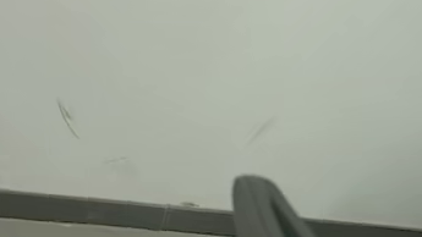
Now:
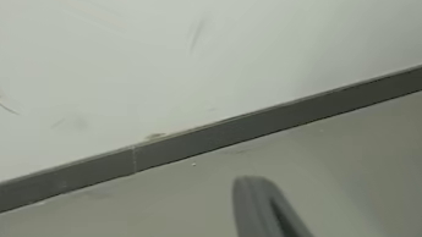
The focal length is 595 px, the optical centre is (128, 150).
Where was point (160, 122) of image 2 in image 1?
[199, 195]
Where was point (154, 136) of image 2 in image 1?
[189, 204]
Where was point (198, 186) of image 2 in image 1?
out of view
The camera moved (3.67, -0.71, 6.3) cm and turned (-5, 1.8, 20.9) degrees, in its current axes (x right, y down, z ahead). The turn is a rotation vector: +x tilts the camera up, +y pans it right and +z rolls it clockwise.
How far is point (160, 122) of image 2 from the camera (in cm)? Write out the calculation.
In image 1: (199, 195)
Lens distortion: small
Without the rotation = (199, 195) rotated by (5, -1.8, -20.9) degrees = (182, 119)
Disparity in x = 182 - 160 = 22 px
Pixels from centre = 182 - 128 = 54 px
Depth = (focal length * move right - pixels from centre * move ahead) / disparity = (595 * 3.67 - 54 * 6.3) / 22 = (2183.65 - 340.2) / 22 = 1843.45 / 22 = 83.8 cm
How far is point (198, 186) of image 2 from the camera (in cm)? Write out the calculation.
In image 1: out of view, so can't triangulate
Estimated depth ≈ 82.0 cm
